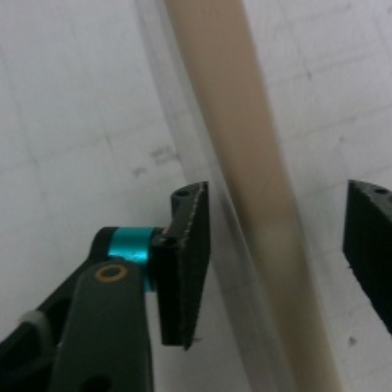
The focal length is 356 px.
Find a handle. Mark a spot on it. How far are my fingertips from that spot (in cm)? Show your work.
Where the fingertips would meet: pixel (269, 216), depth ≈ 11.2 cm
Handle: pixel (267, 203), depth ≈ 11.2 cm
Ahead = object depth - fingertip depth = 11.2 - 11.2 = 0.0 cm
Right of the fingertips ≈ -0.1 cm
Down from the fingertips ≈ -0.4 cm
Total distance = sqrt(ahead^2 + right^2 + down^2) = sqrt(0.0^2 + (-0.1)^2 + (-0.4)^2) = 0.4 cm
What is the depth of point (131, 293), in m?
0.061
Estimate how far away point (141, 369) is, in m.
0.047
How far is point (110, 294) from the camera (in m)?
0.060
